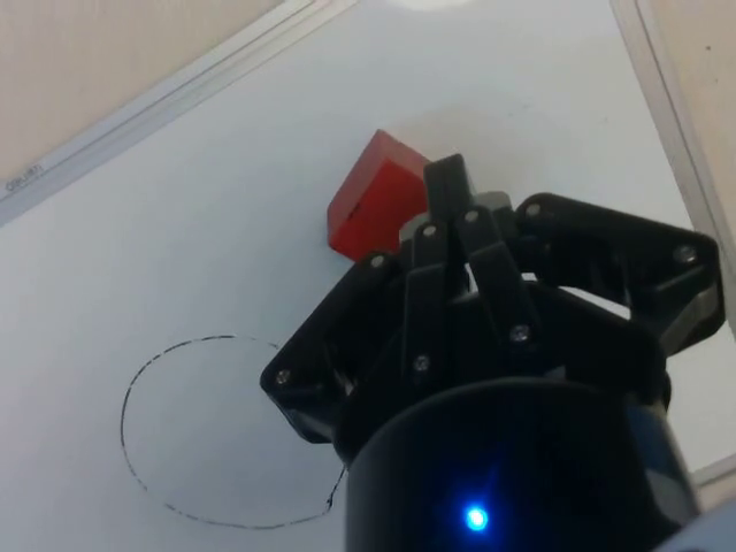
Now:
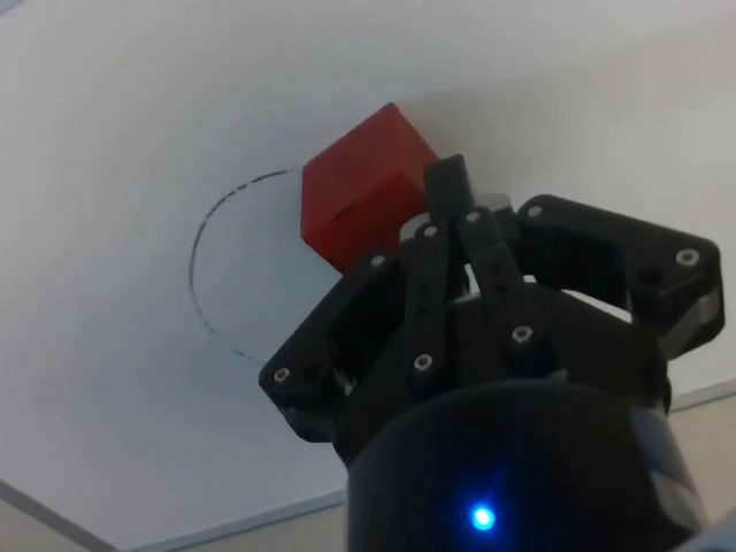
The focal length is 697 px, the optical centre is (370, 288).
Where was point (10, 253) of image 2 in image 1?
[8, 416]
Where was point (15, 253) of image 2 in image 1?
[12, 416]
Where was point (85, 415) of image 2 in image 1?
out of view
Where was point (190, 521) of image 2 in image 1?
out of view
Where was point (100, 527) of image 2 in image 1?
out of view
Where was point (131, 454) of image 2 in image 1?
out of view
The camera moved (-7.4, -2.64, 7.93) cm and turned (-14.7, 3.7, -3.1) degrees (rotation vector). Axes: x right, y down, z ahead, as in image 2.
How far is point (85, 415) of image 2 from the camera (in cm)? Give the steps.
In image 1: out of view, so can't triangulate
Depth ≈ 41.3 cm
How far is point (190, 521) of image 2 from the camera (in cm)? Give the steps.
In image 1: out of view, so can't triangulate
Depth ≈ 51.5 cm
